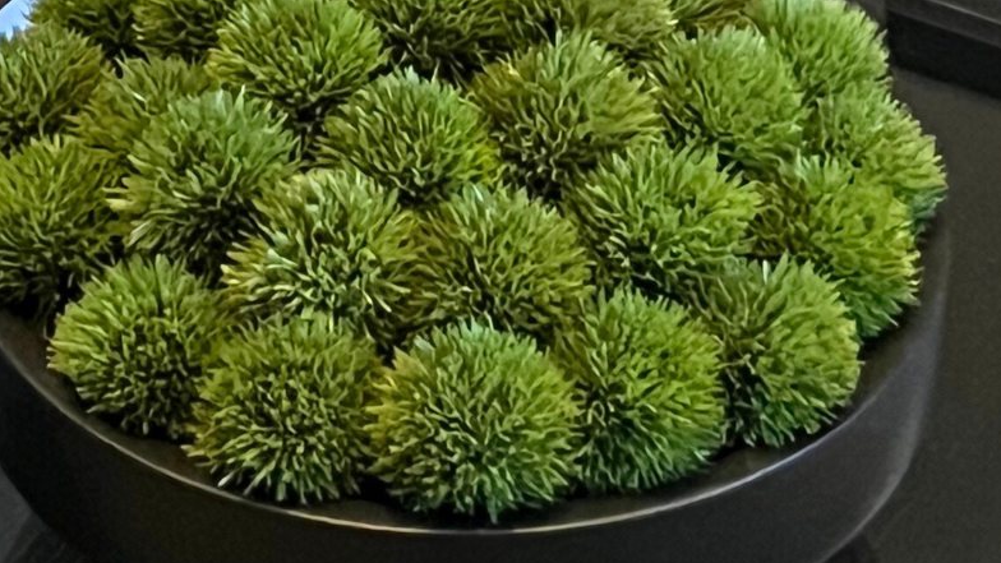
- the black round bowl distance from viewpoint: 1.36 meters
